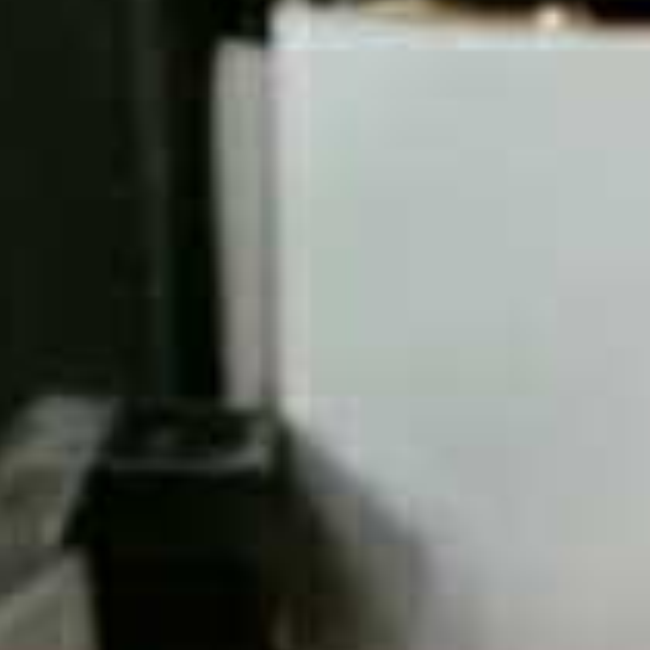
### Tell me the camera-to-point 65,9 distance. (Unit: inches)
2.6 inches.

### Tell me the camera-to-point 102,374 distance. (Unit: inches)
2.9 inches.

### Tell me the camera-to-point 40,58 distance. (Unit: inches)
3.0 inches.

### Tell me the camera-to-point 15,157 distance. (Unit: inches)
3.6 inches.

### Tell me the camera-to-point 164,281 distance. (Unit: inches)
2.4 inches.

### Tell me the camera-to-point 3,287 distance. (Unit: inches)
4.5 inches.

